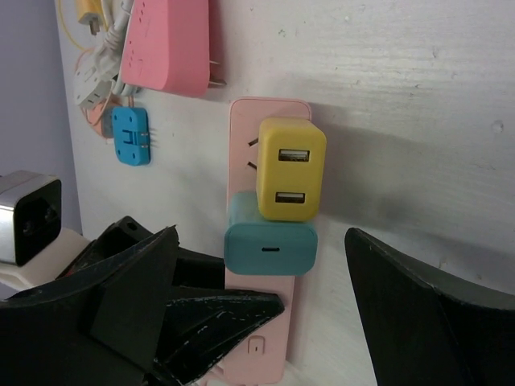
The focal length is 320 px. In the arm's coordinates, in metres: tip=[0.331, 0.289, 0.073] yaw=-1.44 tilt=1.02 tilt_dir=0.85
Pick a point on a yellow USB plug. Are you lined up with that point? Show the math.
Yellow USB plug: at (292, 144)
Going straight down, the gripper lands at: (261, 236)
Offset right in the picture ≈ 0.022 m
Offset up in the picture ≈ 0.043 m
Picture right, in the arm's axes = (cos(yaw), sin(yaw)) = (cos(-1.44), sin(-1.44)) = (0.130, -0.991)
Picture up, in the arm's axes = (-sin(yaw), cos(yaw)) = (0.991, 0.130)
Move = offset right × picture right + offset up × picture up = 0.022 × (0.130, -0.991) + 0.043 × (0.991, 0.130) = (0.045, -0.016) m
Target = tip + move = (0.331, 0.289) + (0.045, -0.016) = (0.376, 0.273) m
Distance to move = √(0.045² + (-0.016)²) = 0.048 m
Lined up (within 0.02 m)? 0.048 ≥ 0.02, so no
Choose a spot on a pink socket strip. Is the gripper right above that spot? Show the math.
Pink socket strip: at (256, 362)
Going straight down, the gripper lands at: (261, 236)
Offset right in the picture ≈ -0.039 m
Offset up in the picture ≈ -0.107 m
Picture right, in the arm's axes = (cos(yaw), sin(yaw)) = (cos(-1.44), sin(-1.44)) = (0.130, -0.991)
Picture up, in the arm's axes = (-sin(yaw), cos(yaw)) = (0.991, 0.130)
Move = offset right × picture right + offset up × picture up = -0.039 × (0.130, -0.991) + (-0.107) × (0.991, 0.130) = (-0.111, 0.025) m
Target = tip + move = (0.331, 0.289) + (-0.111, 0.025) = (0.220, 0.314) m
Distance to move = √((-0.111)² + 0.025²) = 0.114 m
Lined up (within 0.02 m)? 0.114 ≥ 0.02, so no
